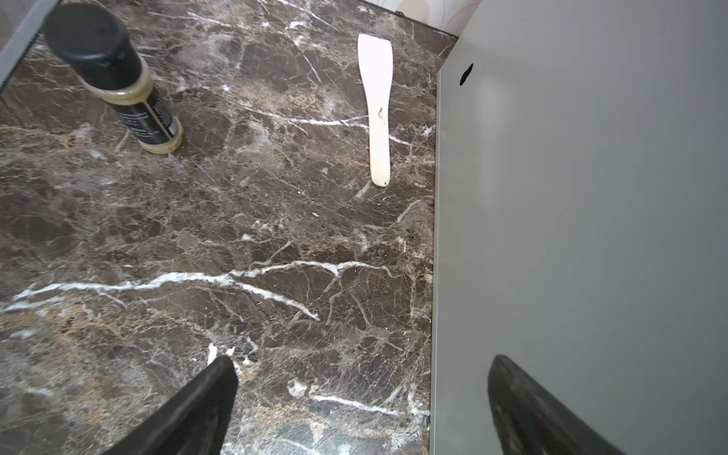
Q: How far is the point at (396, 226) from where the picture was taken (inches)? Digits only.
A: 11.3
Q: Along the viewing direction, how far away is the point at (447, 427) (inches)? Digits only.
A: 8.5
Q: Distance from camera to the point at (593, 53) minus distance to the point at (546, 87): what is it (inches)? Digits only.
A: -1.2
